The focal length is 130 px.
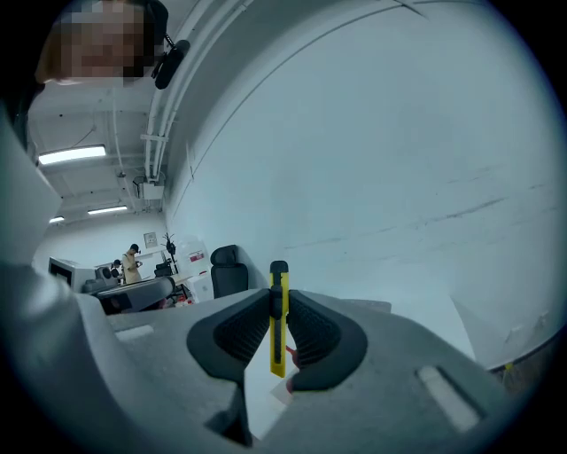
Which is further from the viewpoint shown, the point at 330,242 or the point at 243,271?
the point at 243,271

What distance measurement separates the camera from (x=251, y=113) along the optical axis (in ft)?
2.364

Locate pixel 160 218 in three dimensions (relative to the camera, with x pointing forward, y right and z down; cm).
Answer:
(386.9, -441.4, -25.0)

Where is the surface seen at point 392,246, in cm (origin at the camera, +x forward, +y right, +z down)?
(41.5, 40.7, 8.0)

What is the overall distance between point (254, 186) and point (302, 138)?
395mm

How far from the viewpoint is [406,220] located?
1.230ft

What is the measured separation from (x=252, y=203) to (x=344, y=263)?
0.625m

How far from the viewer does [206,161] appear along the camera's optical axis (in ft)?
3.817

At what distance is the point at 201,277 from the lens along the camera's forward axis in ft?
4.692

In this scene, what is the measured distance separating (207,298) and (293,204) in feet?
5.241

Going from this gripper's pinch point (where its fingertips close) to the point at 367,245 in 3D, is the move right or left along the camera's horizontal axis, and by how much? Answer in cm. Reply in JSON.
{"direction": "right", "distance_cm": 34.0}

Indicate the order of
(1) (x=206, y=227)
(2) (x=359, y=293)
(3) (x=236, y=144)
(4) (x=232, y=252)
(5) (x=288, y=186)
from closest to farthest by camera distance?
(2) (x=359, y=293), (5) (x=288, y=186), (3) (x=236, y=144), (4) (x=232, y=252), (1) (x=206, y=227)

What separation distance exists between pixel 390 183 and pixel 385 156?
9.9 cm

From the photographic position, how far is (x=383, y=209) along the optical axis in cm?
42.1

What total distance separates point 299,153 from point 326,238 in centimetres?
41.4

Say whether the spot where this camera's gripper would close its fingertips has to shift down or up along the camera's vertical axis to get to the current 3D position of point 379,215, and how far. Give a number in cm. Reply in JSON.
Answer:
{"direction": "up", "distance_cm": 9.2}

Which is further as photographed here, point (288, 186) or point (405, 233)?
point (288, 186)

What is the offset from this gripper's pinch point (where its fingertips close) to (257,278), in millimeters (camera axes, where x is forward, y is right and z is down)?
(840, -181, 343)

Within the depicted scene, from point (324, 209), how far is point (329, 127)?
361mm

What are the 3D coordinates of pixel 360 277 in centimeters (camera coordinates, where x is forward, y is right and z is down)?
(50.3, 32.9, 21.9)

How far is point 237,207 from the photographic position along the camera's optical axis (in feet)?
3.097

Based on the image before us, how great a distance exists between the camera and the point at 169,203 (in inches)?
107.71

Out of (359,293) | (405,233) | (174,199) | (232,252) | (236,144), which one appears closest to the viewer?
(405,233)

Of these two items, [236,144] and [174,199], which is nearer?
[236,144]

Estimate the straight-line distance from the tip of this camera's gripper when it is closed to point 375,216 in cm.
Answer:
49.5

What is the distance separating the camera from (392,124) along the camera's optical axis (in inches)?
13.25

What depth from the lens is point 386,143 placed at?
0.368 meters
